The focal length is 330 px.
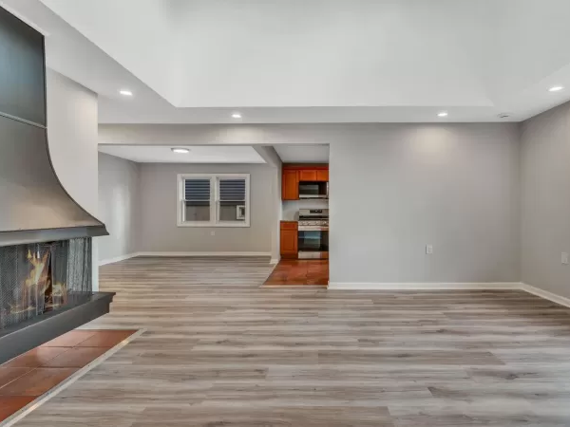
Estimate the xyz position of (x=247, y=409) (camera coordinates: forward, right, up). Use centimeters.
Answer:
(182, -20, -106)

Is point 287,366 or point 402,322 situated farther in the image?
point 402,322

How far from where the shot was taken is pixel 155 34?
2954 millimetres

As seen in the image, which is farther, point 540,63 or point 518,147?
point 518,147

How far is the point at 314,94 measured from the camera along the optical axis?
3.50 m

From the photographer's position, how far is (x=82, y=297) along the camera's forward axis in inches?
101

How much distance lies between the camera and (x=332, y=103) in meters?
3.52

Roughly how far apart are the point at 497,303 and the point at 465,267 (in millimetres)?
736

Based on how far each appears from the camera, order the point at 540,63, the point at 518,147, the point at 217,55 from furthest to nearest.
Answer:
the point at 518,147, the point at 217,55, the point at 540,63

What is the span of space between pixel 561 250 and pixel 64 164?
5.06 metres

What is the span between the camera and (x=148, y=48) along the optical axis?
2.91 meters

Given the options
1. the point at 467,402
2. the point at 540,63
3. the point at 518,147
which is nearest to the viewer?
the point at 467,402

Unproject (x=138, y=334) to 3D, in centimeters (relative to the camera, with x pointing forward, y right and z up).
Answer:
(299, -125, -104)

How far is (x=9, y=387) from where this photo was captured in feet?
7.13

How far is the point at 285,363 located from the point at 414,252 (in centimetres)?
269

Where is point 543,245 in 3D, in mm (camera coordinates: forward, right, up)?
(3749, 3129, -384)

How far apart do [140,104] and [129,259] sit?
4.94m

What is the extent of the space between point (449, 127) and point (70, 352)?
4.68 meters

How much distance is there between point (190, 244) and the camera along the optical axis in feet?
27.3

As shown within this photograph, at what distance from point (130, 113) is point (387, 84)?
2.92m

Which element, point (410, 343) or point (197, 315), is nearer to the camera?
point (410, 343)

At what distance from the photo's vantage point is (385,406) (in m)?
1.78

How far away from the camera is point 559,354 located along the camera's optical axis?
227 centimetres
